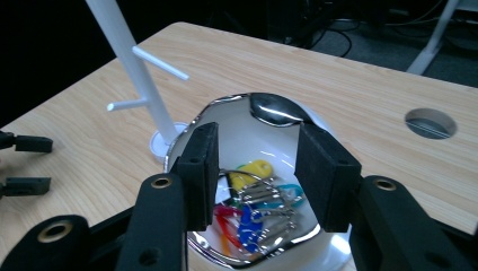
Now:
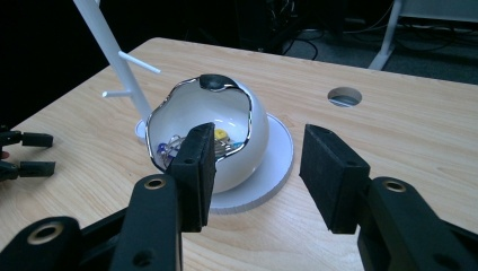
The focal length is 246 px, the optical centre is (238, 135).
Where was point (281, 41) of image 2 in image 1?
[311, 30]
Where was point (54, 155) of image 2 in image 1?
[52, 164]
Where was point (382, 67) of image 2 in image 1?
[426, 67]
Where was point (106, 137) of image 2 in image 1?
[115, 147]
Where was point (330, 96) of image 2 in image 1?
[406, 119]
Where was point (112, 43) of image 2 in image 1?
[123, 34]
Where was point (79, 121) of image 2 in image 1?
[85, 121]
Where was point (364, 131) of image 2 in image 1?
[469, 181]
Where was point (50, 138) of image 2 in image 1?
[48, 142]
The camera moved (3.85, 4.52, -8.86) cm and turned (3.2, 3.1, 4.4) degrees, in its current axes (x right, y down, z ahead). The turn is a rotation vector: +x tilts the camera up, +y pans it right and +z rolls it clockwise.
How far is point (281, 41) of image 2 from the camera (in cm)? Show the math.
Same point in image 1: (311, 30)
Lens distortion: small
Without the rotation = (311, 30) rotated by (-3.2, -3.1, -4.4) degrees = (288, 43)
Disparity in x = 288 - 281 = 7 px, too small to triangulate
Depth ≈ 171.4 cm
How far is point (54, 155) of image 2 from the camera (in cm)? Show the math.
Same point in image 1: (52, 164)
Lens distortion: small
Without the rotation = (52, 164) rotated by (-3.2, -3.1, -4.4) degrees = (32, 195)
Disparity in y = 195 - 155 = 40 px
Pixels from centre = 195 - 135 = 60 px
Depth = (focal length * move down - pixels from centre * move ahead) / disparity = (246 * 4.52 - 60 * (-8.86)) / 40 = (1111.92 - (-531.6)) / 40 = 1643.52 / 40 = 41.1 cm
